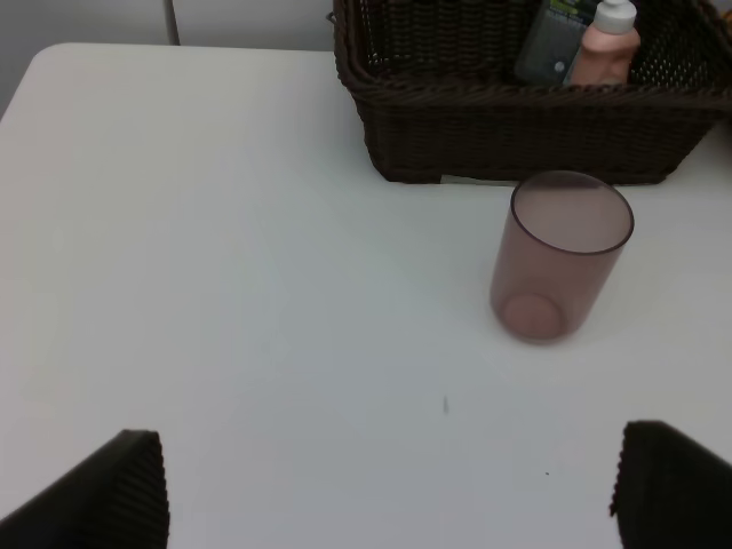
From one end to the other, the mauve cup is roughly 10.8 centimetres.
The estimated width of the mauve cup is 6.6 centimetres.
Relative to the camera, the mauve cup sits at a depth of 37.8 centimetres.
